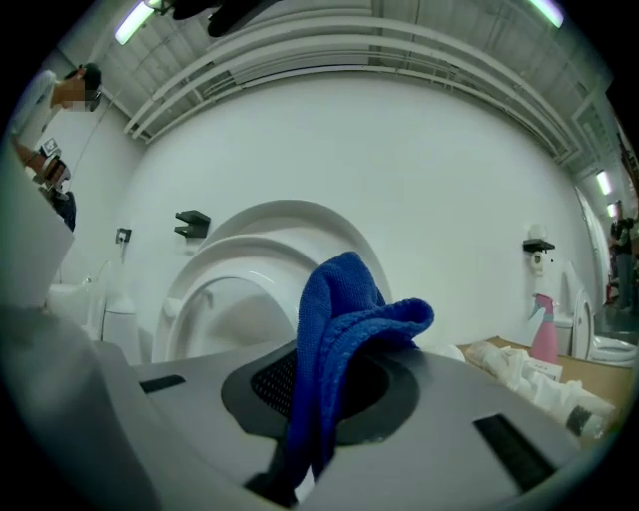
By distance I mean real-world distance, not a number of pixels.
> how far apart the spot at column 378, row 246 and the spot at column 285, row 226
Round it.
about 37 cm
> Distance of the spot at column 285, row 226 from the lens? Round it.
about 26 cm
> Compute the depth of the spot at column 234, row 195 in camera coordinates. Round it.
about 64 cm
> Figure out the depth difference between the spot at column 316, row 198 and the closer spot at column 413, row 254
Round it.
about 8 cm
